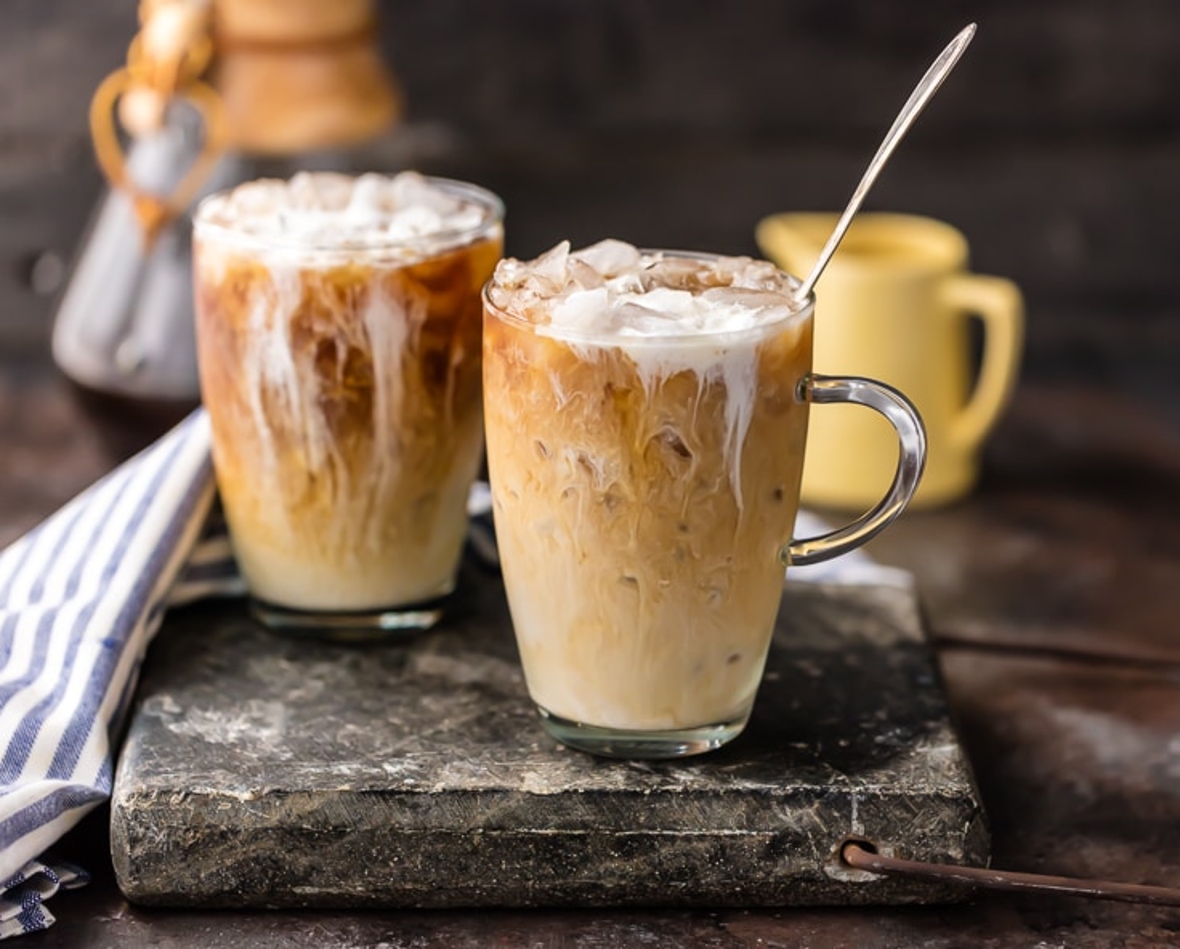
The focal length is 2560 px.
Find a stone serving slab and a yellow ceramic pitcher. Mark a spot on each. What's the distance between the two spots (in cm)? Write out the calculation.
Stone serving slab: at (521, 800), depth ~ 65.6 cm
Yellow ceramic pitcher: at (901, 348), depth ~ 95.9 cm
Gap across the image ~ 18.7 cm
Depth gap = 95.9 - 65.6 = 30.3 cm
Distance = sqrt(gap across the image**2 + depth gap**2) = sqrt(18.7**2 + 30.3**2) = 35.6 cm
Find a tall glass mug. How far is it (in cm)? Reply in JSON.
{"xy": [653, 486], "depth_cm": 64.8}
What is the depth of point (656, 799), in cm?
65.7
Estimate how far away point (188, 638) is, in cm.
75.2
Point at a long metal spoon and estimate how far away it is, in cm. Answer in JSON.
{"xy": [889, 148], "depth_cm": 64.6}
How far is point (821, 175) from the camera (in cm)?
114.3
